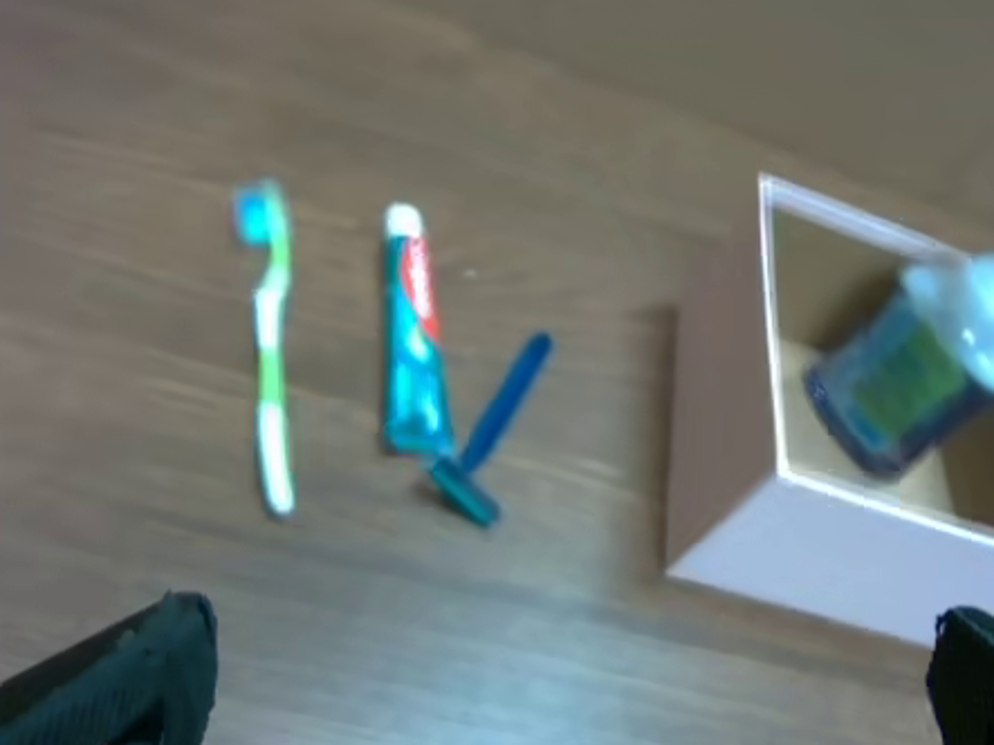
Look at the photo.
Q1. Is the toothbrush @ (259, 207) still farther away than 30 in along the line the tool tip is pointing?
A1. no

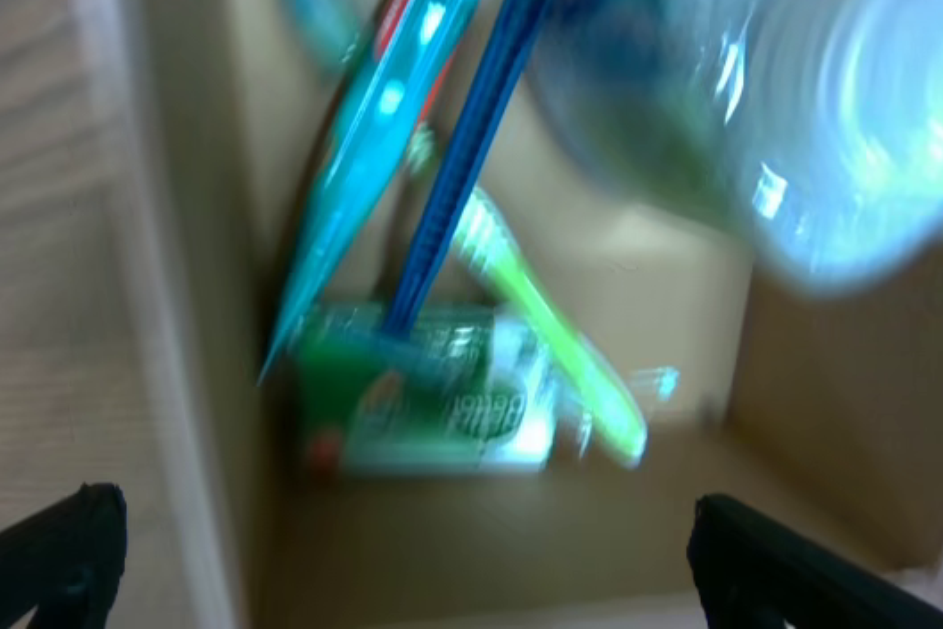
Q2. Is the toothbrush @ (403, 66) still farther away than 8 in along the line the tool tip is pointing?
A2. no

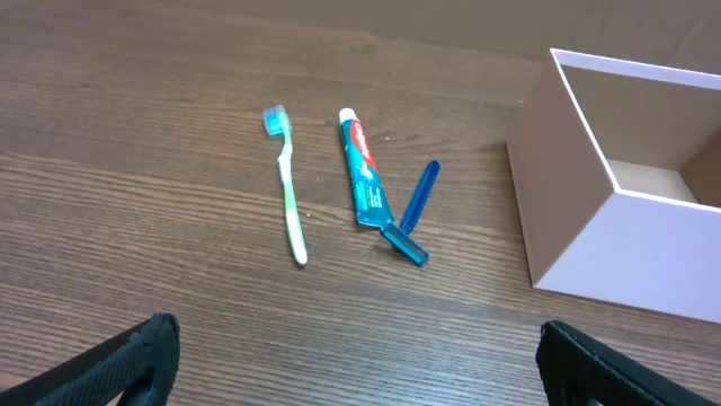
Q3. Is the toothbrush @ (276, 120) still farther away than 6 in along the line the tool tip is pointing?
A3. yes

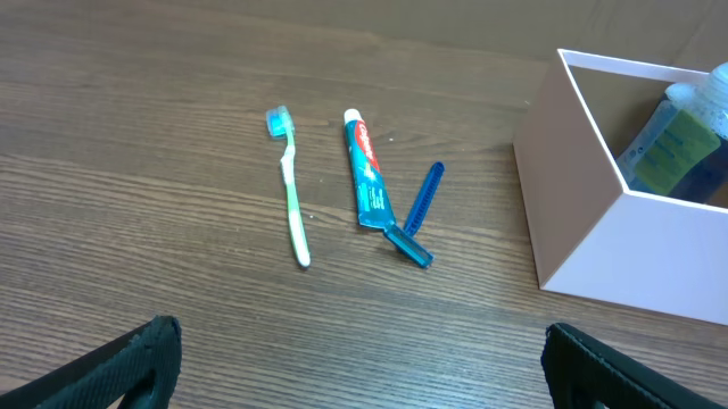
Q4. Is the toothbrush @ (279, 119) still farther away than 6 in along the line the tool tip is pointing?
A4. yes

